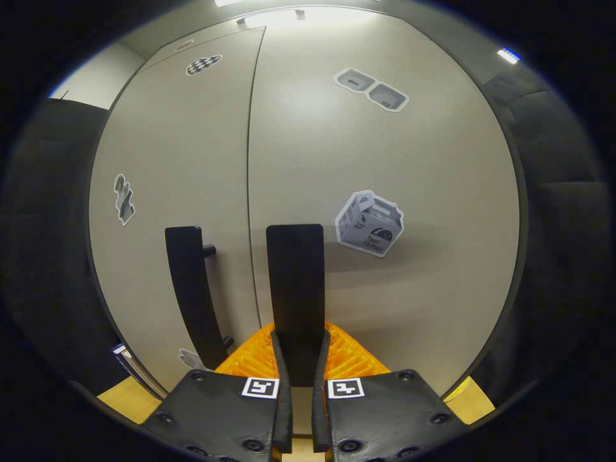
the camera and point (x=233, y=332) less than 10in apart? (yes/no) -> Yes.
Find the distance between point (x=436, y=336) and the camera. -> Around 14.6cm.
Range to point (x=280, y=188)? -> Around 15.1cm.
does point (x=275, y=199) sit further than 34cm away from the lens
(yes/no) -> No.
